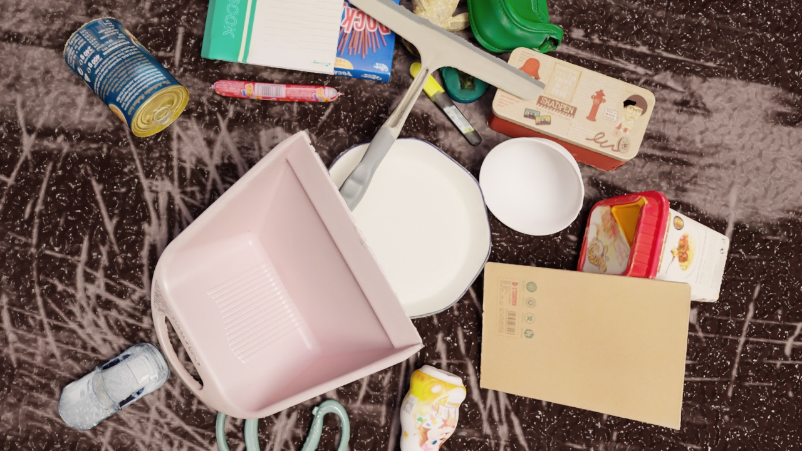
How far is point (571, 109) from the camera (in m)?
0.63
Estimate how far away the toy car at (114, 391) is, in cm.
61.7
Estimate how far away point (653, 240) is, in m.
0.58
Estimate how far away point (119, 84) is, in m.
0.59
